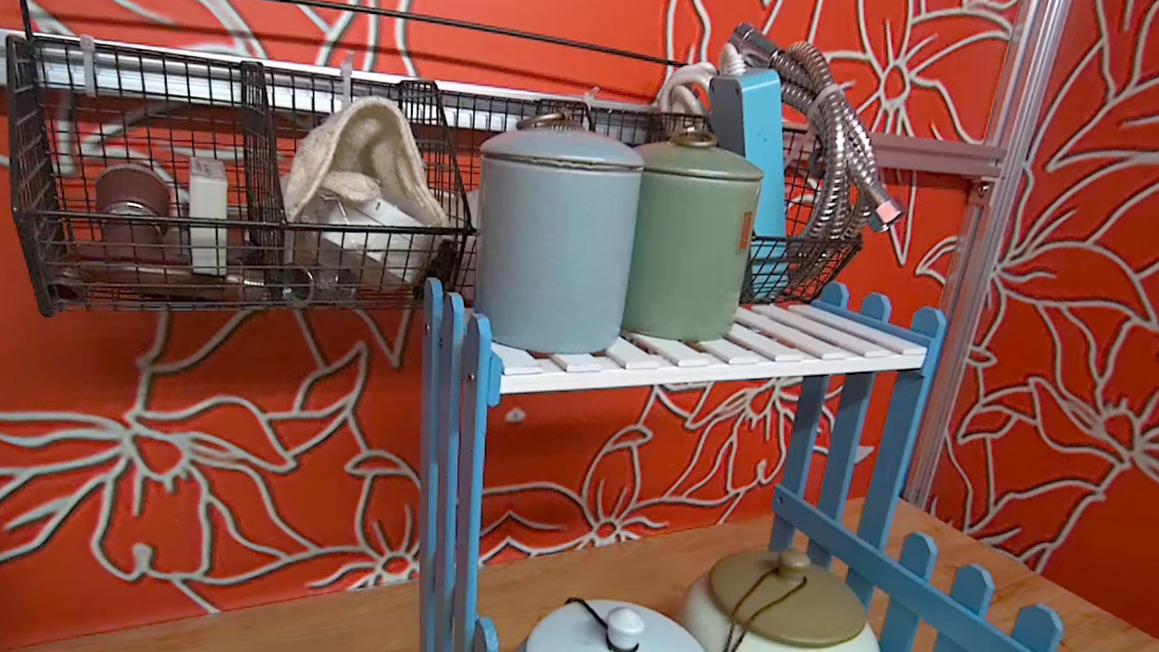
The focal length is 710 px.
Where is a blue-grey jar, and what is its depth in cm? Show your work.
Pixel: (560, 177)
Endpoints: (479, 233), (633, 248)
Size in the image = √((633 − 479)² + (248 − 233)²) = 155 px
True size ≈ 7.3 cm
Depth = focal length × true size ÷ size in the image = 710 × 7.3 ÷ 155 = 33.4 cm
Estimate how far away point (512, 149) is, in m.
0.31
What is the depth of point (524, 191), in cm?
31.2
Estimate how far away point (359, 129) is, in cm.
41.6
